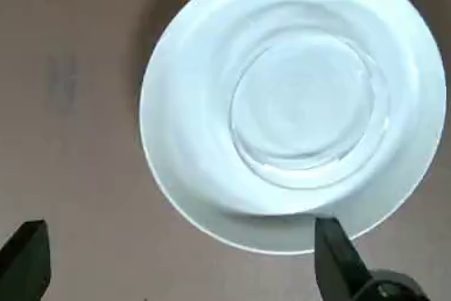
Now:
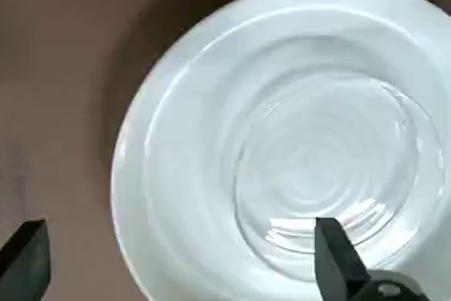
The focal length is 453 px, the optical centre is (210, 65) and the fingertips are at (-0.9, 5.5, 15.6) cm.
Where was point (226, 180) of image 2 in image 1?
[225, 106]
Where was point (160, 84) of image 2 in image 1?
[182, 27]
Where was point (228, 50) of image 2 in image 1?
[235, 6]
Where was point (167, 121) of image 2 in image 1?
[185, 55]
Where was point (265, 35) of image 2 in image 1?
out of view
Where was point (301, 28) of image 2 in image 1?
out of view
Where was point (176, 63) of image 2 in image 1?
[196, 12]
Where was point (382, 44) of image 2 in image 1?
[352, 13]
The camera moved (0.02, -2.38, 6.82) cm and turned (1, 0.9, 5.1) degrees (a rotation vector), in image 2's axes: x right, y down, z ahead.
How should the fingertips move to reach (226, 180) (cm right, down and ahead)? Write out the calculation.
In image 1: (225, 106)
Lens distortion: small
Without the rotation = (225, 106) rotated by (-1, -0.9, -5.1) degrees = (222, 113)
Parallax in y = 113 - 180 = -67 px
Pixels from centre = 113 - 65 = 48 px
Depth = (focal length * move down - pixels from centre * move ahead) / parallax = (453 * (-2.38) - 48 * 6.82) / (-67) = (-1078.14 - 327.36) / (-67) = -1405.5 / (-67) = 21.0 cm
Right of the camera = (x - centre x) * depth / focal length = (226 - 210) * 21.0 / 453 = 0.7 cm
Down from the camera = (y - centre y) * depth / focal length = (180 - 65) * 21.0 / 453 = 5.3 cm
From the fingertips = (right, down, depth) - fingertips = (0.7, 5.3, 21.0) - (-0.9, 5.5, 15.6) = (1.6, -0.2, 5.4) cm
Is that point where the fingertips would close? no
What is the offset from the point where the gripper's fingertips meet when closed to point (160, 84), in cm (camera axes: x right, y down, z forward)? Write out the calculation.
In image 1: (182, 27)
Lens distortion: small
Without the rotation = (182, 27) rotated by (-1, -0.9, -5.1) degrees = (172, 38)
Parallax in y = 38 - 84 = -46 px
Pixels from centre = 38 - 65 = -27 px
Depth = (focal length * move down - pixels from centre * move ahead) / parallax = (453 * (-2.38) - (-27) * 6.82) / (-46) = (-1078.14 - (-184.14)) / (-46) = -894 / (-46) = 19.4 cm
Right of the camera = (x - centre x) * depth / focal length = (160 - 210) * 19.4 / 453 = -2.1 cm
Down from the camera = (y - centre y) * depth / focal length = (84 - 65) * 19.4 / 453 = 0.8 cm
From the fingertips = (right, down, depth) - fingertips = (-2.1, 0.8, 19.4) - (-0.9, 5.5, 15.6) = (-1.2, -4.7, 3.8) cm
Is that point where the fingertips would close? no
